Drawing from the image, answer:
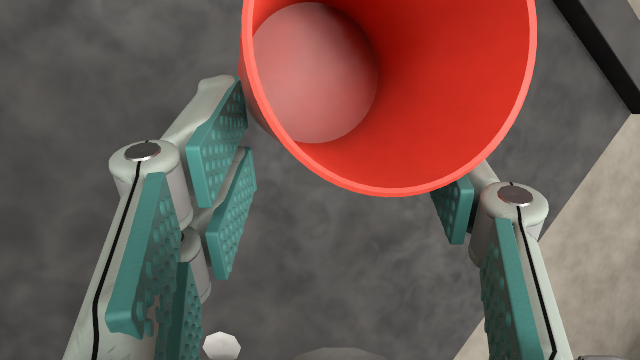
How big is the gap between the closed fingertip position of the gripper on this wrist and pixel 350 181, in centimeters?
4.3

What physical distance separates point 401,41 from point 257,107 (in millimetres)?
79

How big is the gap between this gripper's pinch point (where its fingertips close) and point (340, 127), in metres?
0.041

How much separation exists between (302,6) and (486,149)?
9.7cm

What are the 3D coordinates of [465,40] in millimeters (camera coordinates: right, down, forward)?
(41, -39, 118)

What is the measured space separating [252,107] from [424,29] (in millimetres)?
62

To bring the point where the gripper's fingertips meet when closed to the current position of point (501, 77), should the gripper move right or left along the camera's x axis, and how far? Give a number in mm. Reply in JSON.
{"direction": "right", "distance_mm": 42}

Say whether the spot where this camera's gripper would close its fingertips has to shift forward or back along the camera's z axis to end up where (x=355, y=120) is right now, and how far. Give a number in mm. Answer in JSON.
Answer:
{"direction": "forward", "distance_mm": 39}

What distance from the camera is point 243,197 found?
0.450 ft

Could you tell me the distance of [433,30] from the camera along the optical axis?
130mm

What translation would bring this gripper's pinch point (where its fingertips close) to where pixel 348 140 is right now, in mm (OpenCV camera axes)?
(7, -9, 28)

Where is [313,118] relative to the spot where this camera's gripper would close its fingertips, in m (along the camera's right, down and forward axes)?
(-0.007, -0.018, 0.034)

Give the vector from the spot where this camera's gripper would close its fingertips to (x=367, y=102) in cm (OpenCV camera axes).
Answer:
(1.5, -2.5, 3.9)

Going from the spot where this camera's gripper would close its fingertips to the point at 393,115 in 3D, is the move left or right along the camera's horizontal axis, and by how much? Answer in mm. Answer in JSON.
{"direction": "right", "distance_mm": 22}

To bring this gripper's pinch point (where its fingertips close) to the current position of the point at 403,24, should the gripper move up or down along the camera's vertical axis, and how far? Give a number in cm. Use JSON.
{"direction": "up", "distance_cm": 4.6}

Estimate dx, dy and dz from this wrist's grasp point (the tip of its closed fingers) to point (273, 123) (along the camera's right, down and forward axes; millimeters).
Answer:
(-13, -5, -49)

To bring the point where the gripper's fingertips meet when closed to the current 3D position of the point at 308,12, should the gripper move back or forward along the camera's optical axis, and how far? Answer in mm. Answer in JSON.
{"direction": "forward", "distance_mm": 28}

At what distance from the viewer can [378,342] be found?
47.4 cm

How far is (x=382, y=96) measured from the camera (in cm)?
16.5

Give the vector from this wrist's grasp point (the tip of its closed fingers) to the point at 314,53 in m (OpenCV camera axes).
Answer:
(-0.006, -0.043, 0.031)
